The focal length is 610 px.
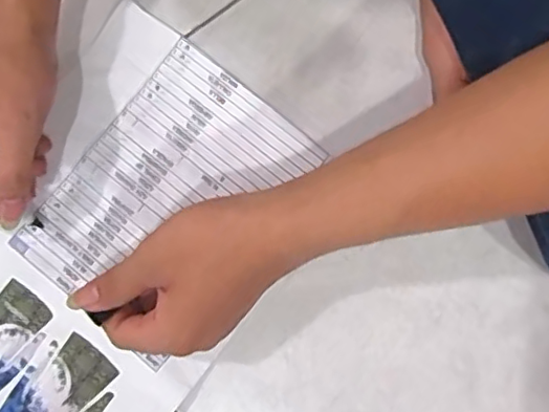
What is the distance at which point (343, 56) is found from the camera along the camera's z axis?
17.13 inches

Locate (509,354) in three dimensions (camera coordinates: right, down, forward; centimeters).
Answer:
(15.3, 9.6, 41.1)

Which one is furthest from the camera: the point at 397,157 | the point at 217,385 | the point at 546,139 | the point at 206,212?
the point at 217,385

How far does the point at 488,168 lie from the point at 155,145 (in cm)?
23.2

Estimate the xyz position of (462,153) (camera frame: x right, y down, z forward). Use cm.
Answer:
(8.2, -2.3, 27.1)

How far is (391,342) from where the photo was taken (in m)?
0.413

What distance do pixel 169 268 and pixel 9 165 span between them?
117 mm

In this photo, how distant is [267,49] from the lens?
0.434 meters

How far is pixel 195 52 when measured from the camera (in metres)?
0.421

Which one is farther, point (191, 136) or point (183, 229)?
point (191, 136)

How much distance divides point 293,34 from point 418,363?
241mm

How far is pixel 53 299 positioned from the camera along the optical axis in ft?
1.329

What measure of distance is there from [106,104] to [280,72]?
124mm

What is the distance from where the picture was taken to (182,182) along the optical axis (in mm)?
420

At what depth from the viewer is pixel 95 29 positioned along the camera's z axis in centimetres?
42.8

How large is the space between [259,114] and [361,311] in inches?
5.88

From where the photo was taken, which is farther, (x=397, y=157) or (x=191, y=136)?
(x=191, y=136)

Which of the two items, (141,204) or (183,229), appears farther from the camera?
(141,204)

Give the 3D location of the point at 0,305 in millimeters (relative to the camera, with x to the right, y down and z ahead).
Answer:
(-178, 64, 400)

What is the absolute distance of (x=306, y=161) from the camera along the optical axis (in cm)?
41.4

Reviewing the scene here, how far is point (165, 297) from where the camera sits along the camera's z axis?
32.9 centimetres

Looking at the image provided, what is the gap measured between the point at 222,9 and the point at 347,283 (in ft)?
0.701

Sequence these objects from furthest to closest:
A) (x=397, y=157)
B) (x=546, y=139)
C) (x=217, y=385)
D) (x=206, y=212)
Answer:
(x=217, y=385), (x=206, y=212), (x=397, y=157), (x=546, y=139)
